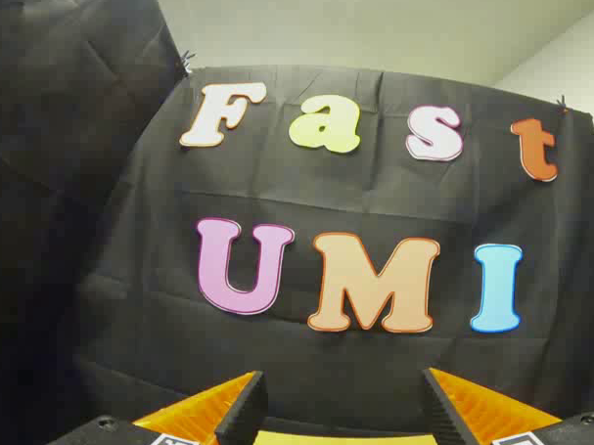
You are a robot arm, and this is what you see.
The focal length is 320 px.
please estimate depth for the spot at pixel (175, 352)
Use inches. Roughly is fine.
Answer:
31 inches
Which is the far one, the spot at pixel (152, 289) or the spot at pixel (285, 399)?
Answer:
the spot at pixel (152, 289)
If I'm looking through this camera, how far away is the spot at pixel (466, 57) in inches? Roughly is fine.
Answer:
72 inches
Is it the case that the spot at pixel (193, 69) is closer to the camera than the spot at pixel (293, 335)?
Answer:
no
